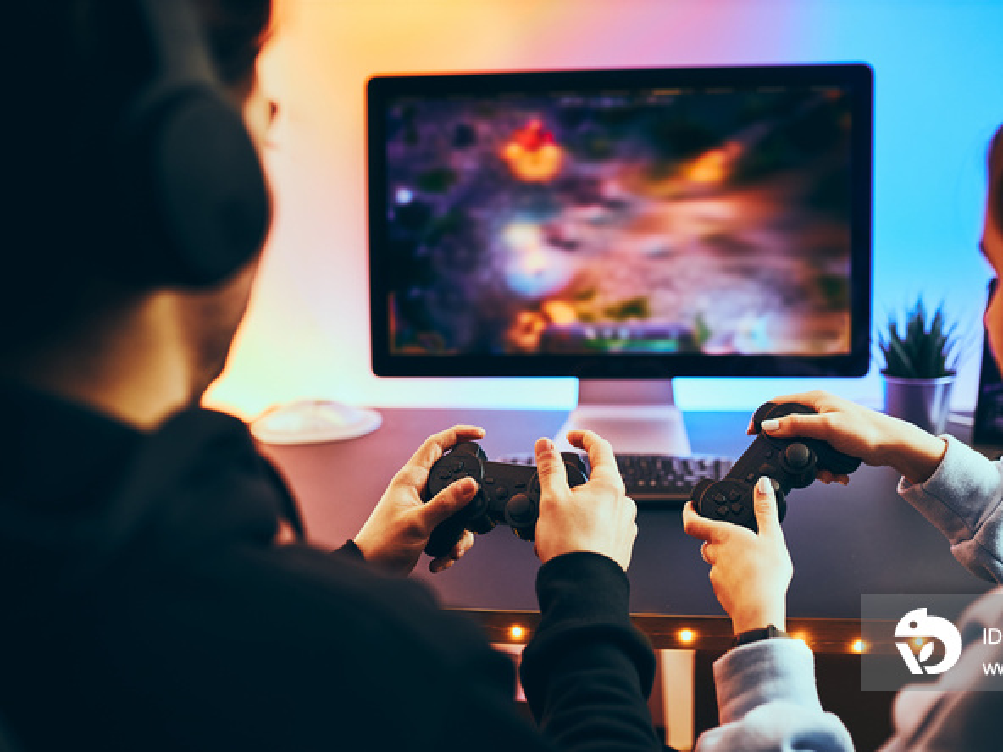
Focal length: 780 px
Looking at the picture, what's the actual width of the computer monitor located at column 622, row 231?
62.5 centimetres
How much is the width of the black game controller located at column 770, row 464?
13.2 centimetres
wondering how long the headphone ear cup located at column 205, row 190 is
8.9 centimetres
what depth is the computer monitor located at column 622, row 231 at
99.1 centimetres
